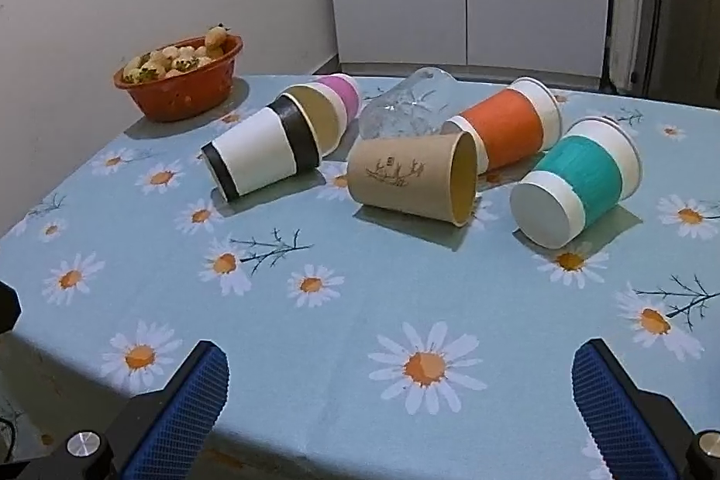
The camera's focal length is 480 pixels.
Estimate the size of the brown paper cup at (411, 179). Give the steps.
Actual size: about 9.9 cm
Opposite edges: (347, 179), (474, 179)
Size in pixels = 474 - 347 = 127 px
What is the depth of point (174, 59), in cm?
57.2
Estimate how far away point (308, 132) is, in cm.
39.9
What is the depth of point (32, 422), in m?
0.381
